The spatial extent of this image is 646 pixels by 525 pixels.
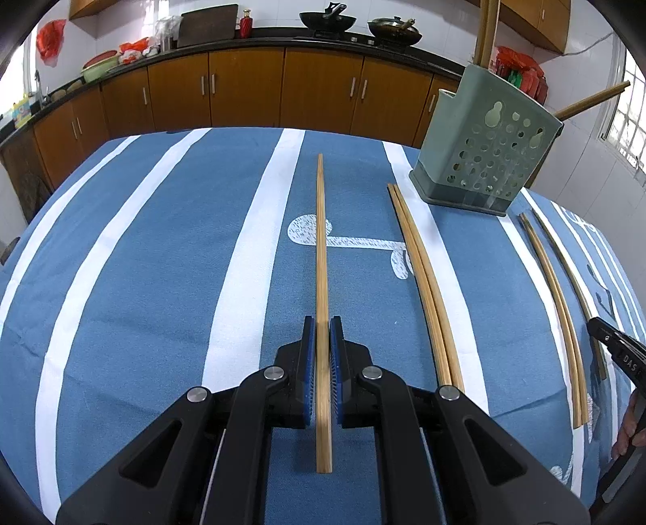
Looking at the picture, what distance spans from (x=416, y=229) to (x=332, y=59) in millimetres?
1197

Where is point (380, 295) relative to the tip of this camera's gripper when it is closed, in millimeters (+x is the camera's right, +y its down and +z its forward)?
(37, -14, 21)

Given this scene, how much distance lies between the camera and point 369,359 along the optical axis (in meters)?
0.09

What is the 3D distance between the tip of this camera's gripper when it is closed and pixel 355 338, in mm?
20

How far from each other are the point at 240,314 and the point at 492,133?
24.6cm

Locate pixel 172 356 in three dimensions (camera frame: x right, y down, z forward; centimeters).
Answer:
(-8.0, 5.0, 10.8)

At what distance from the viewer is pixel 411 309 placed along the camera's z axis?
5.84 inches

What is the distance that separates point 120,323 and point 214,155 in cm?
20.0

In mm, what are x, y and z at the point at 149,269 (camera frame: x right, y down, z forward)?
(-118, 5, 140)

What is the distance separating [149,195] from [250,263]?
136mm

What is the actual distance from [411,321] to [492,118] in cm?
18.4

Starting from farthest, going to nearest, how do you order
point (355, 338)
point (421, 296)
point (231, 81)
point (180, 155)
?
point (231, 81) > point (180, 155) > point (421, 296) > point (355, 338)

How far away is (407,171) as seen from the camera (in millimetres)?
264

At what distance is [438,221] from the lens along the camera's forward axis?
0.21 m

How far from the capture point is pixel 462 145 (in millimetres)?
177

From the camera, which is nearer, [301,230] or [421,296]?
[421,296]

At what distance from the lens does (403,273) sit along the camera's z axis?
16.6cm

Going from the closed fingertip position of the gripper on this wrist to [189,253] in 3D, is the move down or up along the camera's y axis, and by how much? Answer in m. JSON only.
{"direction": "up", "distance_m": 0.040}

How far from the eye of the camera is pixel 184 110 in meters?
1.03

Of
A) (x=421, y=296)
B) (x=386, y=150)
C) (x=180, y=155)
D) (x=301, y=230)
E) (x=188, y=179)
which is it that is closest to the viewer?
(x=421, y=296)

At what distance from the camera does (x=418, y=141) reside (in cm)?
127.4

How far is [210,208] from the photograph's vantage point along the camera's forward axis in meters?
0.18

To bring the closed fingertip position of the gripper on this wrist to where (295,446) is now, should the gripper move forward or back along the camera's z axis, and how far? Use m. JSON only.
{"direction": "back", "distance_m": 0.039}

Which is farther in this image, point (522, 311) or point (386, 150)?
point (386, 150)

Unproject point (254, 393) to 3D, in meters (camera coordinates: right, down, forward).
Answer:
(-0.020, 0.039, 0.064)

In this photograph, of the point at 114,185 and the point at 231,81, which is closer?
the point at 114,185

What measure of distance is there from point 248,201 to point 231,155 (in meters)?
0.09
